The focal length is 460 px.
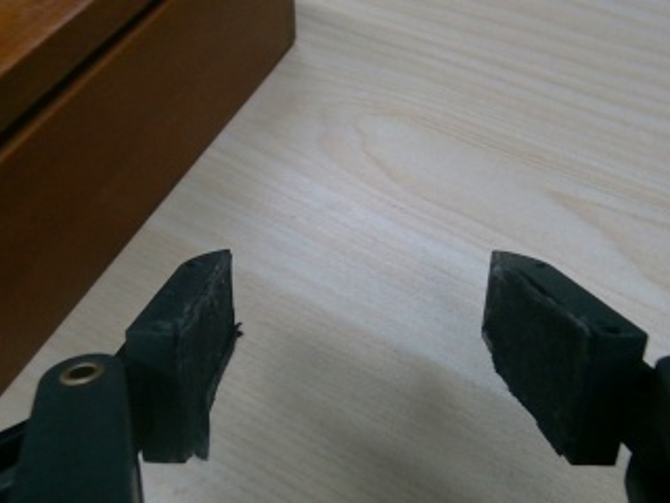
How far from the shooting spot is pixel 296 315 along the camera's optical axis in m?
0.13

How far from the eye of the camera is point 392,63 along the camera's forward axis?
0.18 meters

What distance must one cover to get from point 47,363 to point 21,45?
0.266ft

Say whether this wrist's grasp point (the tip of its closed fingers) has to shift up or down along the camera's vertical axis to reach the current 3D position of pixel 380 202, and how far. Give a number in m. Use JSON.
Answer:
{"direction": "up", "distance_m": 0.022}

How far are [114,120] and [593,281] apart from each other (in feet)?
0.46

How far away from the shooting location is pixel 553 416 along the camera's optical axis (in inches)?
2.85

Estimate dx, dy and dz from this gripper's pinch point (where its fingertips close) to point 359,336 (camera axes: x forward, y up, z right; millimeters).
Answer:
(15, -17, 2)

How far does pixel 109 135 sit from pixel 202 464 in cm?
8.6

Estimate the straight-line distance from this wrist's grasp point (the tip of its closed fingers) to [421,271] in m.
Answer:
0.03

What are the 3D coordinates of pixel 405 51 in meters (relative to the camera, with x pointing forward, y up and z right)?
(0.181, 0.079, 0.028)

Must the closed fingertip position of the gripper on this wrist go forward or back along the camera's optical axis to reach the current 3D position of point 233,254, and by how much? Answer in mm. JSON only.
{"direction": "forward", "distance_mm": 26}

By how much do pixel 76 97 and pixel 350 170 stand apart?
3.29 inches

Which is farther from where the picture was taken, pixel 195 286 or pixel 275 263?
pixel 275 263

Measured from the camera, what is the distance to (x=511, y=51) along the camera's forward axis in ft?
0.60

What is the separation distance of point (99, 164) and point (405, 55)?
0.403 feet

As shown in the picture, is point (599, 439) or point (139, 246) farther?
point (139, 246)

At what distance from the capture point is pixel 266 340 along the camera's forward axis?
0.13m

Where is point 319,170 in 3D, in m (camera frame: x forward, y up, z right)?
(0.153, 0.027, -0.005)

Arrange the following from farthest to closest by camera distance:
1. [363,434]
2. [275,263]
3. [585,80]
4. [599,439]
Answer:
[585,80]
[275,263]
[363,434]
[599,439]

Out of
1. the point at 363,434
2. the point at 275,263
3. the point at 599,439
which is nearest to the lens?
the point at 599,439

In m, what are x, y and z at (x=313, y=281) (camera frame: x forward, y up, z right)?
(0.135, -0.009, -0.007)

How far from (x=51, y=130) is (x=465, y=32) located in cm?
15.9

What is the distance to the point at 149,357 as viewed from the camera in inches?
2.60

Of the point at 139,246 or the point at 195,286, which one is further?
the point at 139,246

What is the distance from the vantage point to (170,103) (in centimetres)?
12.9

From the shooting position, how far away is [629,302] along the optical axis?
13.3 centimetres

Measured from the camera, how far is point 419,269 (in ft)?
0.45
